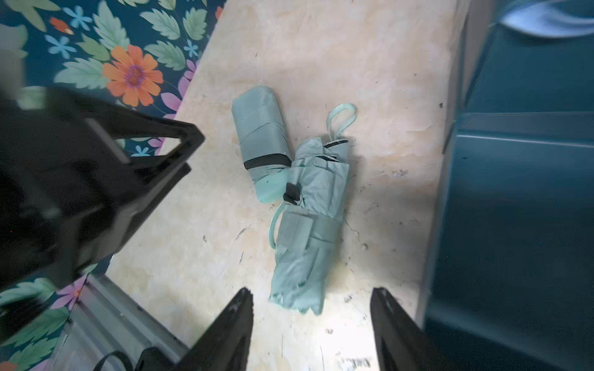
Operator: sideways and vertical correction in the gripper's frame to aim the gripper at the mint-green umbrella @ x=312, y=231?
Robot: 0.6 centimeters to the right and 3.7 centimeters down
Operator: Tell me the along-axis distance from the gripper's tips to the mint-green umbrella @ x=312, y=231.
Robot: 9.2 centimeters
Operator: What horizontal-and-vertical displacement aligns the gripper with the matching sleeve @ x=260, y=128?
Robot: 6.1 centimeters to the left and 2.3 centimeters up
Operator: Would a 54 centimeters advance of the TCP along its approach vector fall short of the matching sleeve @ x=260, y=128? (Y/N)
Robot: N
